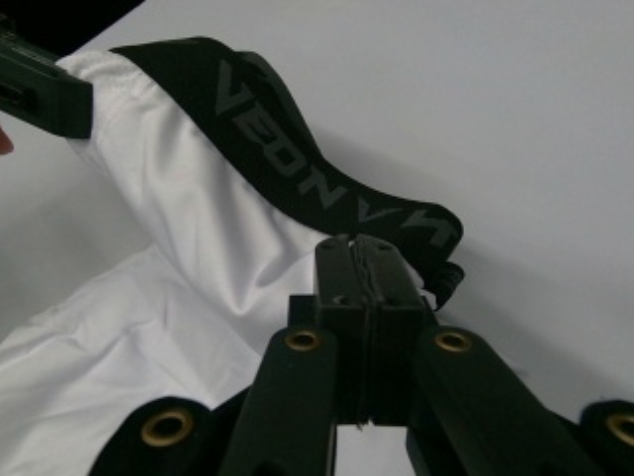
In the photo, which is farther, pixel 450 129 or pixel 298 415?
pixel 450 129

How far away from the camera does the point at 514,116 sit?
0.237m

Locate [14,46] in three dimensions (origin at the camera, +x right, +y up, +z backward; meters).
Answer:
(-0.116, 0.074, -0.162)

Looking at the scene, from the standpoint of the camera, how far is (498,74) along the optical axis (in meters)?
0.260

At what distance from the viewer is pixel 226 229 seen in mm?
141

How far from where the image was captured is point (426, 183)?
0.746 ft

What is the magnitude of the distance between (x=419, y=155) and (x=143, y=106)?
14.6 cm

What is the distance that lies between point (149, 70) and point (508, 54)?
0.717 ft

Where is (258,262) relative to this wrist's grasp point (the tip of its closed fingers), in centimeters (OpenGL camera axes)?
(-2.6, -0.1, -2.7)

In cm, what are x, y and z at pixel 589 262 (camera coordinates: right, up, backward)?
(11.2, -1.0, -17.8)

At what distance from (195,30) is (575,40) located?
0.343 meters

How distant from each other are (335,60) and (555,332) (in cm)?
24.0

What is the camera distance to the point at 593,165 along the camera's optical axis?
0.204 metres

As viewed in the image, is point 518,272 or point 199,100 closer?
point 199,100

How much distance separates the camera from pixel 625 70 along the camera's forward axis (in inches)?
9.16

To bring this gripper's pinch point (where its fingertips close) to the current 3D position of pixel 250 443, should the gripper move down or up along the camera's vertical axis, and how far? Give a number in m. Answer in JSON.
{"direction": "down", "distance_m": 0.017}

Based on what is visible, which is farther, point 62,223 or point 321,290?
point 62,223

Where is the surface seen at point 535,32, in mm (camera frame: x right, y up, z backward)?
(139, 131, -275)

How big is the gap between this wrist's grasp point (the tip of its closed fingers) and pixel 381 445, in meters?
0.087

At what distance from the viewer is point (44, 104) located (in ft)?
0.515

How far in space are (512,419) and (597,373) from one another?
12.9 centimetres

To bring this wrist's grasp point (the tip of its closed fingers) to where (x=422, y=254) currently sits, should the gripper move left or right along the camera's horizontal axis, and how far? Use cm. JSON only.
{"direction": "right", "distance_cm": 3.1}

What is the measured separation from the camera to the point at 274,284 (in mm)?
137

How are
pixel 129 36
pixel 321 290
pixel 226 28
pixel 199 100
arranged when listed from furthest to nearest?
1. pixel 129 36
2. pixel 226 28
3. pixel 199 100
4. pixel 321 290

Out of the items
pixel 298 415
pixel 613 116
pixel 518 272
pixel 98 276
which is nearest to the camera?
pixel 298 415

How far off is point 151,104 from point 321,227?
78mm

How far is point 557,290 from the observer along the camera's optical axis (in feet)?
0.574
